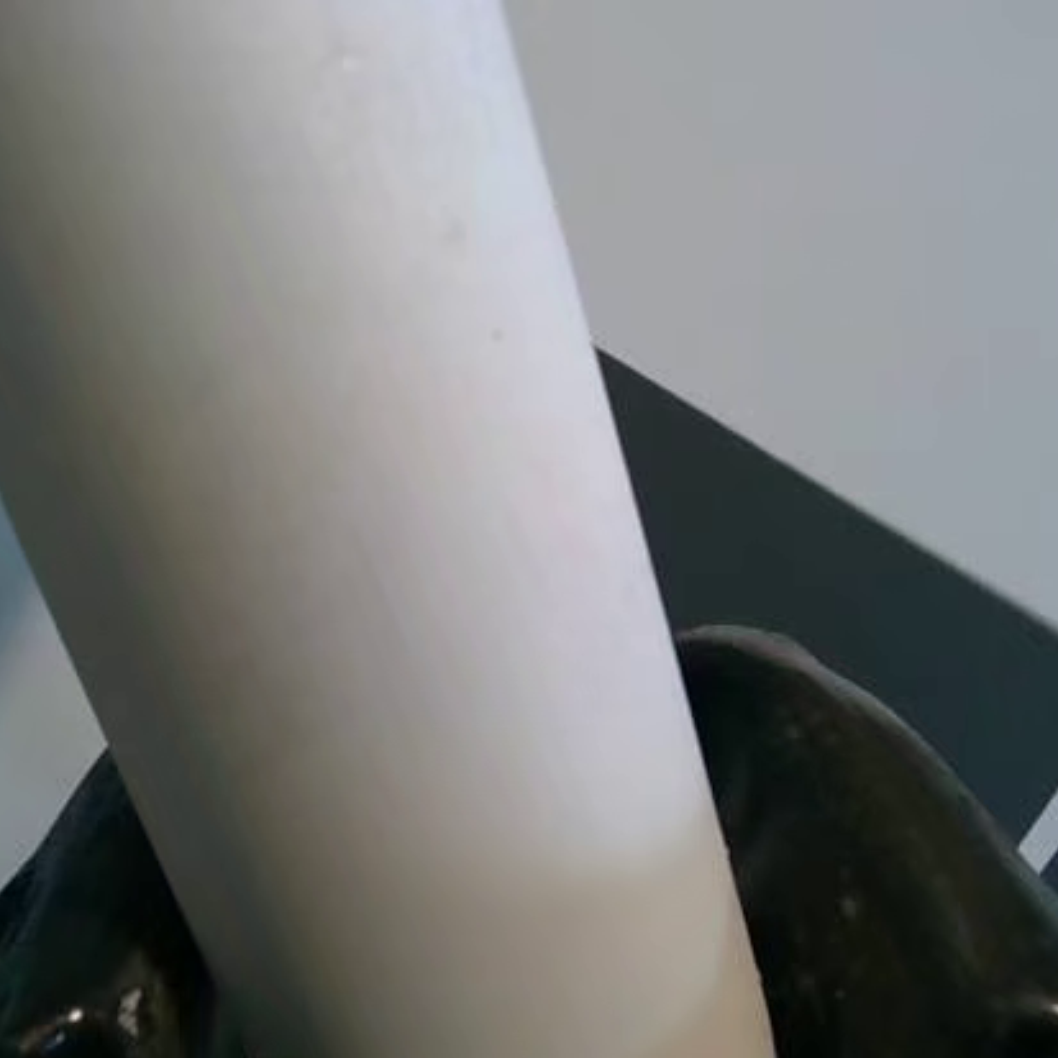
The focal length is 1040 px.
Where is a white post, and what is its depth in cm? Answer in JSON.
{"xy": [234, 254], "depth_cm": 5.3}
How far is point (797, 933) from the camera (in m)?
0.063
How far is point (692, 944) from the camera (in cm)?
6.2
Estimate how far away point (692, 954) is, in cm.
6.1
